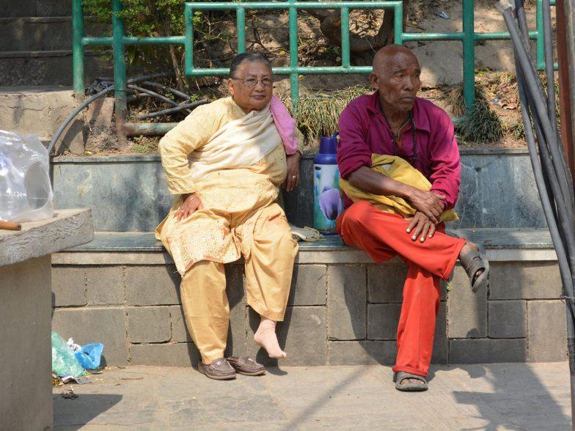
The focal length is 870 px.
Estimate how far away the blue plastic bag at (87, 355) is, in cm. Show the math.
Edge pixels: (75, 356), (103, 356)
True size ≈ 14.6 cm
Size in the image = 103 - 75 = 28 px
Distance = focal length × true size / size in the image = 870 × 14.6 / 28 = 453.6 cm
